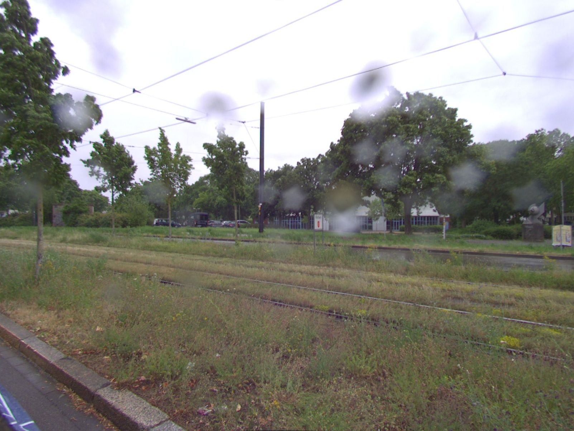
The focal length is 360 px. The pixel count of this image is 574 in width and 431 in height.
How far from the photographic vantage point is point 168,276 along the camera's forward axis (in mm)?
9436

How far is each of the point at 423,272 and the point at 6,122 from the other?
35.0 ft

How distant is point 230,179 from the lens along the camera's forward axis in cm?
1719

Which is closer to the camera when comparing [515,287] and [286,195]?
[515,287]

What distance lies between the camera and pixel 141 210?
43186mm

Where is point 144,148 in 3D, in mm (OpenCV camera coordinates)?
(-8086, -3696, 20083)

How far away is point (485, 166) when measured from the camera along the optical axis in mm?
28474

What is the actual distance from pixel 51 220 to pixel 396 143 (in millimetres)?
48600

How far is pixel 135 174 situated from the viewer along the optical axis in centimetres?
2492

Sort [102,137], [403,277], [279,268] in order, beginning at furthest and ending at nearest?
1. [102,137]
2. [279,268]
3. [403,277]

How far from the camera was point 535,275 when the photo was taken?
8394 millimetres

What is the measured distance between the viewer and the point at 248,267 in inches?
450

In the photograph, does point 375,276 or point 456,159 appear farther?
point 456,159

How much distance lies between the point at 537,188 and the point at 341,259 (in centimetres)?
4817

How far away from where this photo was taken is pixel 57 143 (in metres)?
7.43

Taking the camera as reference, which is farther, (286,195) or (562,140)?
(562,140)

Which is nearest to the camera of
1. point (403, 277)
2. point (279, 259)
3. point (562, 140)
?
point (403, 277)

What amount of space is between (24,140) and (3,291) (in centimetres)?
281

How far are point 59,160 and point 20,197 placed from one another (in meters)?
56.1

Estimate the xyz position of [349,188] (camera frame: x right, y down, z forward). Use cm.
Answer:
(533, -223, 3080)

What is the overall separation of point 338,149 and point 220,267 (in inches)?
1123

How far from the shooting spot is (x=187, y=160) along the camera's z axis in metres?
21.1

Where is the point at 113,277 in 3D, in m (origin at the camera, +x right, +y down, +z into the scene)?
(-4.04, 1.40, 8.28)
